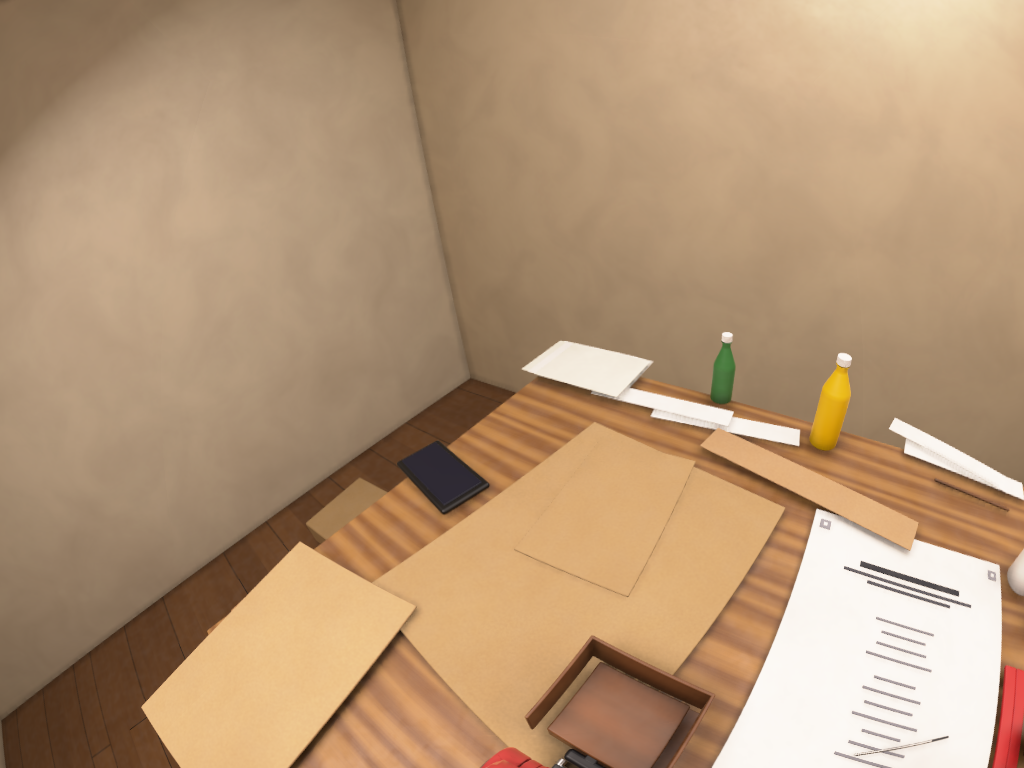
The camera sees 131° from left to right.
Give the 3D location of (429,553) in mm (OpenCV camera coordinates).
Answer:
(-150, 309, 766)

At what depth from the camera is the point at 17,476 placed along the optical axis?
0.94 meters

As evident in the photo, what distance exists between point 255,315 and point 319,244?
44.0 centimetres

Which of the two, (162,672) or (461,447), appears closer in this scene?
(461,447)

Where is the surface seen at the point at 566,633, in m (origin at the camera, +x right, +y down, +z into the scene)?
(0.081, 0.373, 0.594)

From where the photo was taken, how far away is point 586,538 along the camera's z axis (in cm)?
74.4

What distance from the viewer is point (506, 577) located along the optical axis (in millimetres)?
701

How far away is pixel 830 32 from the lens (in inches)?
31.43

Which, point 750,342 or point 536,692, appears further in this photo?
point 750,342

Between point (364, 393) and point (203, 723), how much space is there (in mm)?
1900

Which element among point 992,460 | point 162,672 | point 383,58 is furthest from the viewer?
point 383,58

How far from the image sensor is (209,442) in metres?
1.65

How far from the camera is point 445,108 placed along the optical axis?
189.8 centimetres

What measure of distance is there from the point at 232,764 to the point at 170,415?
154.2cm

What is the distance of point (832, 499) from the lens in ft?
2.23

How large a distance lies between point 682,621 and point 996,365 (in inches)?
58.03

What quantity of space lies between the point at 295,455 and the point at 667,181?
2.04 metres

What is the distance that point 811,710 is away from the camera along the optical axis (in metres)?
0.39

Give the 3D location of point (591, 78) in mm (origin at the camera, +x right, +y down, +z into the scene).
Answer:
(301, -1156, 1402)

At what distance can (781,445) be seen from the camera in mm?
859

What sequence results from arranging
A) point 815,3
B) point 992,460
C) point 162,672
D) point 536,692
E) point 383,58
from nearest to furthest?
point 536,692 → point 815,3 → point 992,460 → point 162,672 → point 383,58

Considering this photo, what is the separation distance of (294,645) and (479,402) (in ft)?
6.69

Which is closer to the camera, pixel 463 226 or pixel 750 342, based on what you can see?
pixel 750 342
